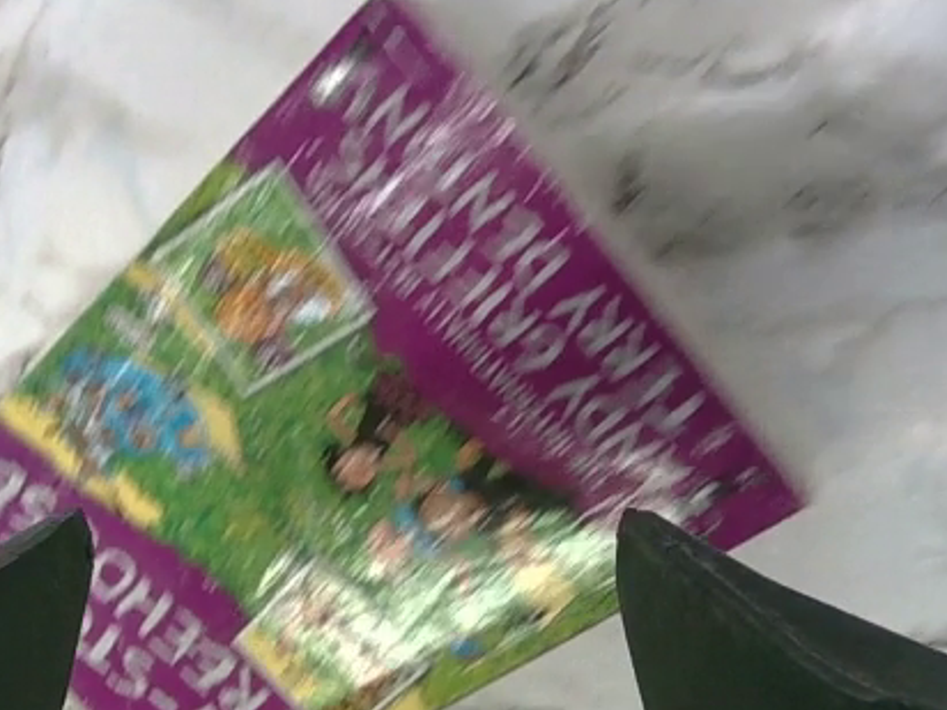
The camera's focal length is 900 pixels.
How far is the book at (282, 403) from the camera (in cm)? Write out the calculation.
Physical span ~ 12.6 cm
Endpoints: (149, 247), (511, 669)
Span in the image = sqrt((511 - 149)**2 + (669 - 247)**2) = 556 px
Depth = focal length * physical span / span in the image = 900 * 12.6 / 556 = 20.4 cm
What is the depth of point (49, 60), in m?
0.235
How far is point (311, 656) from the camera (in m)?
0.227
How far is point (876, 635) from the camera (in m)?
0.092
